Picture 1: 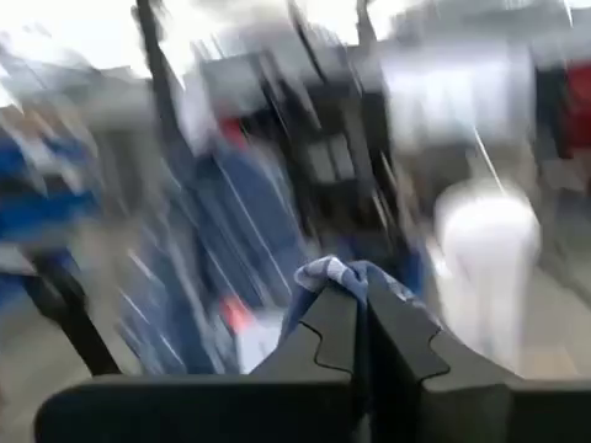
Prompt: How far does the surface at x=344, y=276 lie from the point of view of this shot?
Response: Its depth is about 0.1 m.

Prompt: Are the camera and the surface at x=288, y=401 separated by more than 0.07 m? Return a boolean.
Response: false

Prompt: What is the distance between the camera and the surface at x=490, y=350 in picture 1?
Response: The camera is 2.1 m from the surface at x=490, y=350 in picture 1.

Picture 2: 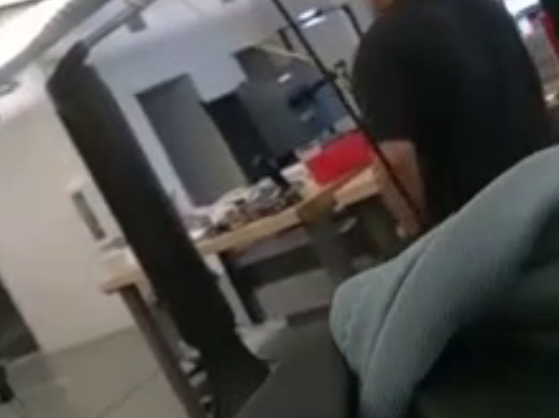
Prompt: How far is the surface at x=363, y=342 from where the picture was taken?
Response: It's 0.1 m away.

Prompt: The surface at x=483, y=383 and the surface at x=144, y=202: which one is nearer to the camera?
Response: The surface at x=483, y=383 is nearer.

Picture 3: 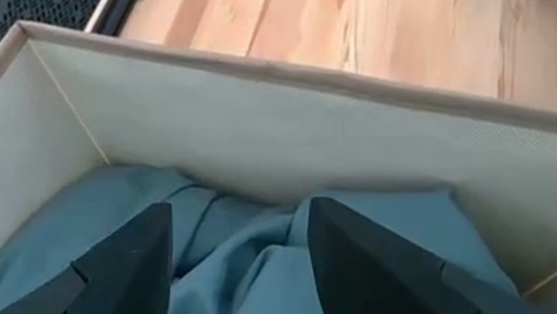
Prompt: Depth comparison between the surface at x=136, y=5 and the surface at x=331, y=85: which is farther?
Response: Probably the surface at x=136, y=5.

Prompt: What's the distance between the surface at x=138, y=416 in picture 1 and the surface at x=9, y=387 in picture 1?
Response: 3.5 m

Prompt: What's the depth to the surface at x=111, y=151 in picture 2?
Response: Roughly 1.7 m.

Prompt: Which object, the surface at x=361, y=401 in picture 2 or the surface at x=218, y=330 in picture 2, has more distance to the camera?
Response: I think the surface at x=218, y=330 in picture 2.

